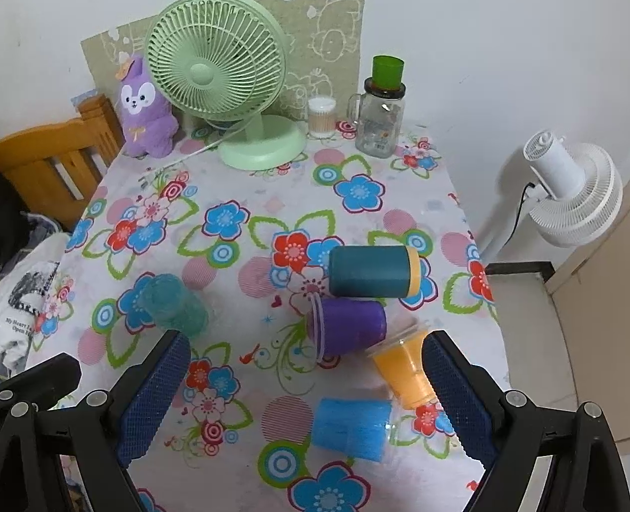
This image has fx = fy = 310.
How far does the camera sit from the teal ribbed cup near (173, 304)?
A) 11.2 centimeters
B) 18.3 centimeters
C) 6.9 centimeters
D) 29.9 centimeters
D
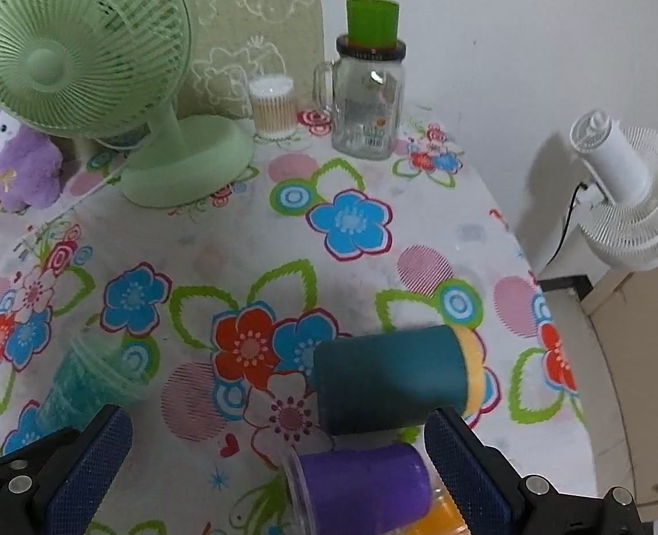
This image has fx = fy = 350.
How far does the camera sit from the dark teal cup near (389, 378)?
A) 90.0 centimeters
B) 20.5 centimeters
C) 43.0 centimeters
B
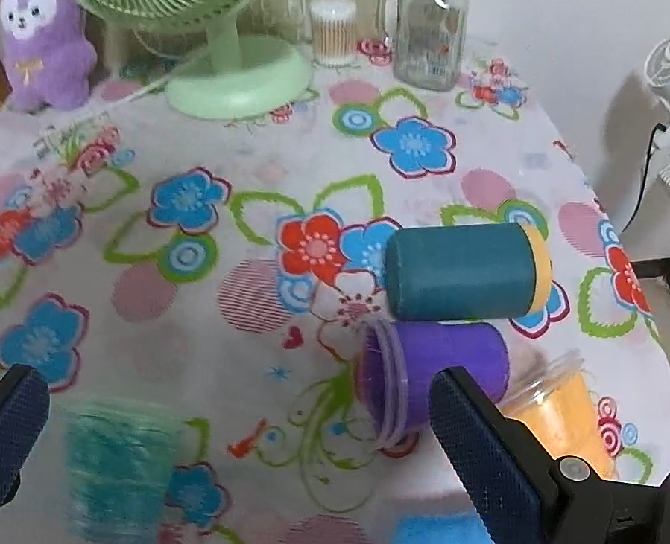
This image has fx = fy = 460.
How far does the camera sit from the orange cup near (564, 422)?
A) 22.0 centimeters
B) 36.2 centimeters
A
